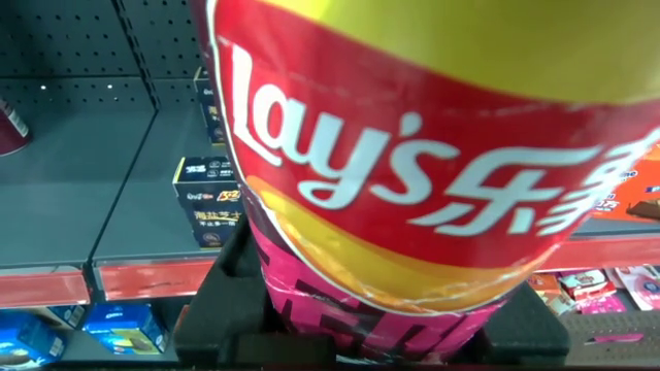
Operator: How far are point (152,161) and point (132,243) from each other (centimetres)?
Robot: 13.5 centimetres
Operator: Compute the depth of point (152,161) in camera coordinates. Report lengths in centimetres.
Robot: 46.8 centimetres
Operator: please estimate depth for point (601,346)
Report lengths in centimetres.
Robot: 42.9 centimetres
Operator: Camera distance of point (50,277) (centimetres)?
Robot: 36.1 centimetres
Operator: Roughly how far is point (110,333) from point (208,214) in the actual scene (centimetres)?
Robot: 44.7 centimetres
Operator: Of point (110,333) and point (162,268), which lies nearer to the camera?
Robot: Point (162,268)
